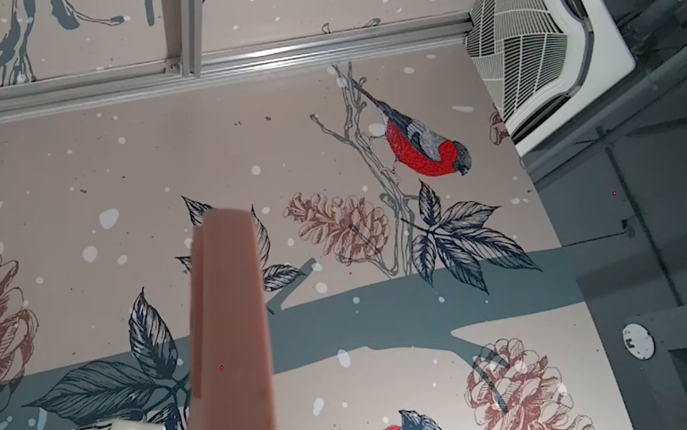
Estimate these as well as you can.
depth of pixel column 49, row 298 (cm) = 66
farther from viewpoint pixel column 64, row 359 vs pixel column 519, row 300 = pixel column 519, row 300
pixel column 476, row 222 / pixel column 49, row 298 distance (cm) = 69
pixel column 476, row 222 depth from viewpoint (cm) = 88
pixel column 313, row 12 observed depth (cm) = 87
